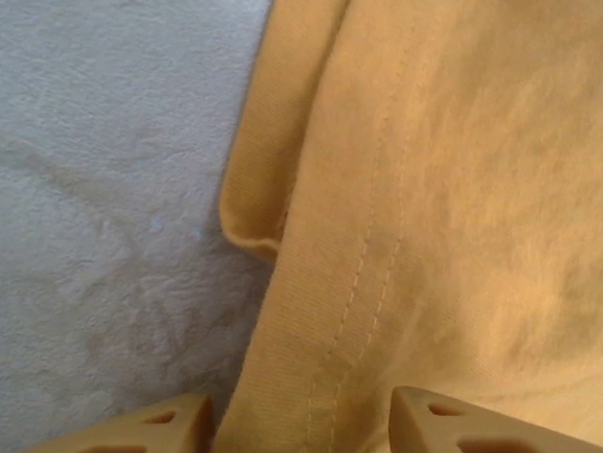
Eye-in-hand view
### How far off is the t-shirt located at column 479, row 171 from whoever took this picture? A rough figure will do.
Roughly 11 cm

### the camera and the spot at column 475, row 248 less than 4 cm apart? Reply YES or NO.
NO

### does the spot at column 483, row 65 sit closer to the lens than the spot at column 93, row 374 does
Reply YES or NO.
NO

